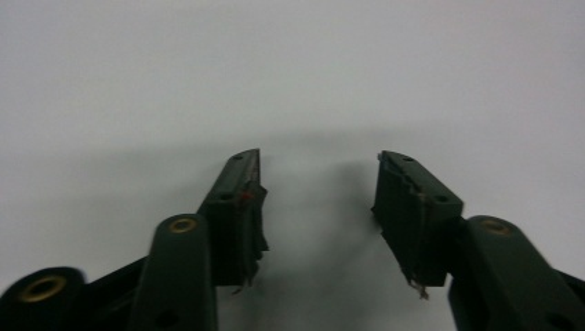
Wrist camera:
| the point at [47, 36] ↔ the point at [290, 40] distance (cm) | 12.2 |
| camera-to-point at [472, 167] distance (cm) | 13.3 |
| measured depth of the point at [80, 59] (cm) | 14.4 |
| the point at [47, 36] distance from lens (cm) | 14.9 |
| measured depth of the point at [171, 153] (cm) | 12.6 |
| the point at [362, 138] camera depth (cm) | 13.6 |
